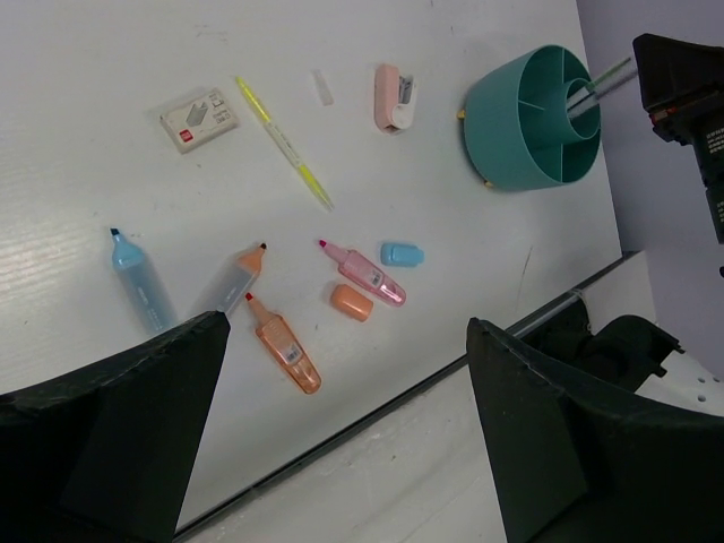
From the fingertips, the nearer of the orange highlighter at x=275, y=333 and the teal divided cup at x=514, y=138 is the orange highlighter.
